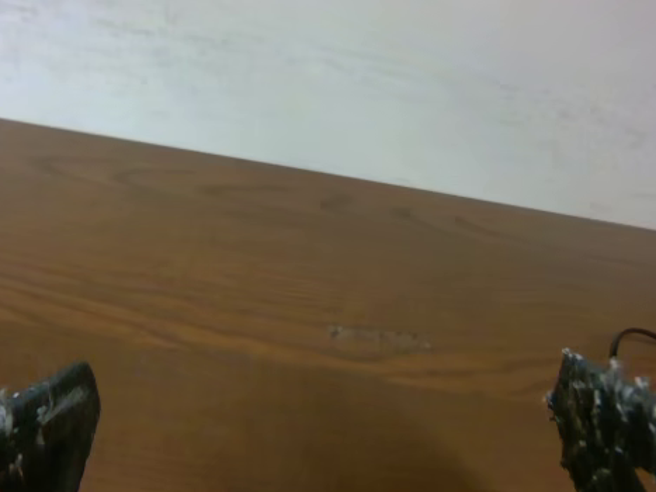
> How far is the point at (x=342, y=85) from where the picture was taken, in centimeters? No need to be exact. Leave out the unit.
54
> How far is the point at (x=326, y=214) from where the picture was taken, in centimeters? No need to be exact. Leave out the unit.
51
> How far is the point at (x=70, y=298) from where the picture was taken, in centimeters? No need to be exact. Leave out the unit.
34
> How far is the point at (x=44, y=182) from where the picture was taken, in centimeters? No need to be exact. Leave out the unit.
47
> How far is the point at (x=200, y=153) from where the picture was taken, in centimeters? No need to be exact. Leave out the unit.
59
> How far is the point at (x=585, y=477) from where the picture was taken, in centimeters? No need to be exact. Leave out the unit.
9
